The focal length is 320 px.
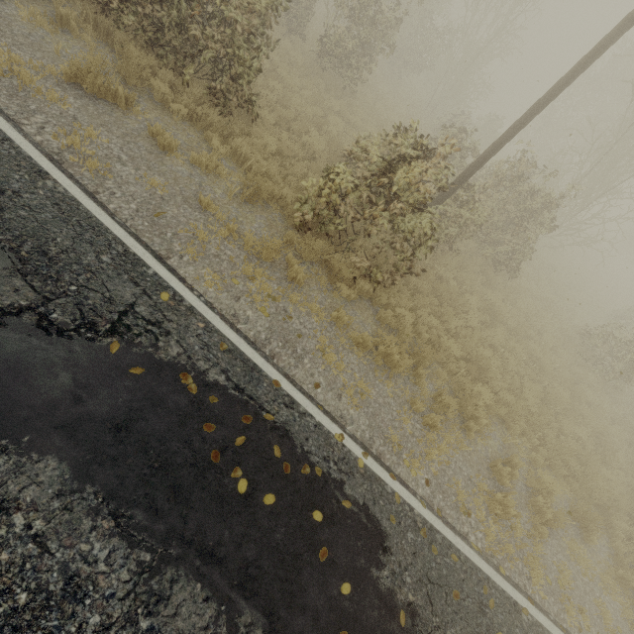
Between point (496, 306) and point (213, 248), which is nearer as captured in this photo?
point (213, 248)

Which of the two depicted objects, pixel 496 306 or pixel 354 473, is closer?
pixel 354 473

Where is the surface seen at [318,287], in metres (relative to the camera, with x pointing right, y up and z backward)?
(0.03, 0.63, -6.83)

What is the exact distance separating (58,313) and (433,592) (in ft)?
20.2

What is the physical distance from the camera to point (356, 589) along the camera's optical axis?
3.93 m

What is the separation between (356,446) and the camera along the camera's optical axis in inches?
201

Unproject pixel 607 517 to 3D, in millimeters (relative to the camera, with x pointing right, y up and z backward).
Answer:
(7775, -5364, -8477)

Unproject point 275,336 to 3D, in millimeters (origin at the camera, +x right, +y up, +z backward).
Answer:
(-718, -338, -5539)

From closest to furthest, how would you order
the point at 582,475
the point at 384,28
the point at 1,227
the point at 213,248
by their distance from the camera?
1. the point at 1,227
2. the point at 213,248
3. the point at 582,475
4. the point at 384,28

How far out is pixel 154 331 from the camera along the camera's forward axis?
13.9ft

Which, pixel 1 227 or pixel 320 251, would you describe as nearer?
pixel 1 227

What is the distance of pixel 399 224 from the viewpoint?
6461mm

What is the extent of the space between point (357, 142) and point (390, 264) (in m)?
3.01

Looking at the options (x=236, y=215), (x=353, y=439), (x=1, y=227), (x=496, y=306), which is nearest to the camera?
(x=1, y=227)

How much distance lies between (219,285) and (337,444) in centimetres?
320

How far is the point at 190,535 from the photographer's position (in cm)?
330

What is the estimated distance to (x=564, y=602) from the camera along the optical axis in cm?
604

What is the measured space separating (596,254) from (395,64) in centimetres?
2804

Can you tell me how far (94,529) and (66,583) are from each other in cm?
39

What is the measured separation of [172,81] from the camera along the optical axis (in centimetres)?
759

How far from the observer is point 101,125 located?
5.84 meters

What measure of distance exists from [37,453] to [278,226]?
5.64 metres

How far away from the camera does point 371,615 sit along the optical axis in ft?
12.7
